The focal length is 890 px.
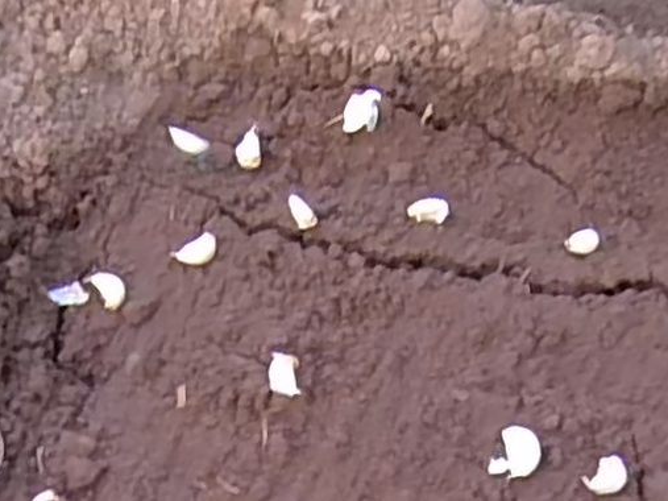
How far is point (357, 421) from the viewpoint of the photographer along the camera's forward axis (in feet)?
2.041

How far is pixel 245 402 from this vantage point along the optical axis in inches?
24.49

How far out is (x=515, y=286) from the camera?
0.725 m

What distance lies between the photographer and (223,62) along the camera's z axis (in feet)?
2.786

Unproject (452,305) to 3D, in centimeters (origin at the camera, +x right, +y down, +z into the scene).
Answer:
(9.4, 4.3, 70.4)

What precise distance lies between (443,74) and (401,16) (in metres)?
0.077

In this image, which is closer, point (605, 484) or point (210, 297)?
point (605, 484)

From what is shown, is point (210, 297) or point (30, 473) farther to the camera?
point (210, 297)

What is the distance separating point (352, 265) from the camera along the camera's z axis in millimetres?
715

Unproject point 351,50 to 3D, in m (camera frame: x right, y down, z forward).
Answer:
(0.016, -0.191, 0.852)

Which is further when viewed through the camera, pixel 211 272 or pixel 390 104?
pixel 390 104

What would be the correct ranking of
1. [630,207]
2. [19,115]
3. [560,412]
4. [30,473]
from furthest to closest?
1. [630,207]
2. [19,115]
3. [560,412]
4. [30,473]

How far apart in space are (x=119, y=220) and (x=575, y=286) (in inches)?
14.82

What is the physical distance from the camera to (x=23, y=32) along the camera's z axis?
0.787 metres

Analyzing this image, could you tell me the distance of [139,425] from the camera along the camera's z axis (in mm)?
600

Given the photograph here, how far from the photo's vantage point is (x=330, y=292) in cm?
69.7

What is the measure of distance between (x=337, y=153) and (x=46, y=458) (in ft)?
1.237

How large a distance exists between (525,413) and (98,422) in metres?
0.300

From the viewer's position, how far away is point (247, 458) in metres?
0.595

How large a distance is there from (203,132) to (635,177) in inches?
15.60

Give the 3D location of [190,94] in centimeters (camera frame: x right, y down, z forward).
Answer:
(-13.3, -14.4, 82.4)

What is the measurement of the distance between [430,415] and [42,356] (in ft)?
0.902

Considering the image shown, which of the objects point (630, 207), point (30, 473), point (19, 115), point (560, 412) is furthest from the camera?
point (630, 207)
